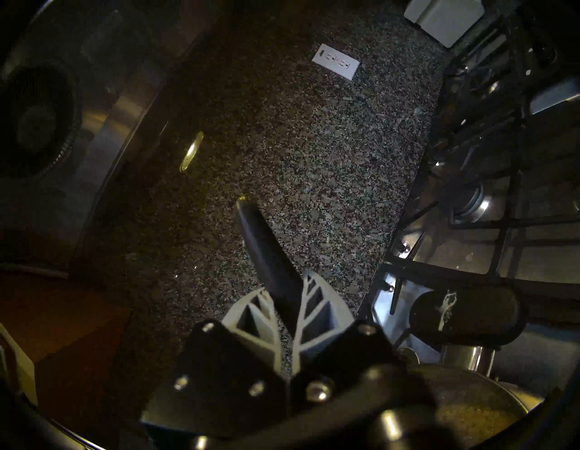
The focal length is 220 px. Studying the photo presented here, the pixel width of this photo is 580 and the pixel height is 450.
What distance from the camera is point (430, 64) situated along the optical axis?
21.80 inches

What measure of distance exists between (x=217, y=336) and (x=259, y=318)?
0.020 m

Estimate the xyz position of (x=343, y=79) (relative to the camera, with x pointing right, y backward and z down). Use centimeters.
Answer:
(14.4, -52.0, -36.1)

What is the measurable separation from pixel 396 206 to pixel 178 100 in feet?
1.851

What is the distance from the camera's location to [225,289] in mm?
462

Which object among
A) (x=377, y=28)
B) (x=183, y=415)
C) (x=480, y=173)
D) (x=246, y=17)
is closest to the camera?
(x=183, y=415)

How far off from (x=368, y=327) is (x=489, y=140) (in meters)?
0.390

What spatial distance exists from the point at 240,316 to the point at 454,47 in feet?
3.007

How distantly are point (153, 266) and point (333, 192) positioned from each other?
42.7 centimetres

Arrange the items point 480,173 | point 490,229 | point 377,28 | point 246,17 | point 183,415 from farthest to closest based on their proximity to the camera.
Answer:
point 377,28, point 246,17, point 480,173, point 490,229, point 183,415

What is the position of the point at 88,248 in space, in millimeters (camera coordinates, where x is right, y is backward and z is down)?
(-432, -421, 56)

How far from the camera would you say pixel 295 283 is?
10.9 cm

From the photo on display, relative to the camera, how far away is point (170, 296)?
450 millimetres

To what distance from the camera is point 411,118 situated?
1.748 ft

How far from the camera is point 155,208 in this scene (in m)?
0.457

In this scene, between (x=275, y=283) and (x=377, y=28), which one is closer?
(x=275, y=283)

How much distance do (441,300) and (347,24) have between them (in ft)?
2.411

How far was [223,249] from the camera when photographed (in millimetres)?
467

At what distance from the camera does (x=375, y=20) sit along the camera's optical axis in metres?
0.545

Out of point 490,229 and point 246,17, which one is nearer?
point 490,229

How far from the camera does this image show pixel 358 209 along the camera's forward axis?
19.78 inches

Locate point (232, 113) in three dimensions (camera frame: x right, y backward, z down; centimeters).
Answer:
(-12.2, -48.6, -24.9)

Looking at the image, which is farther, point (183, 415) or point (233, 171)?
point (233, 171)
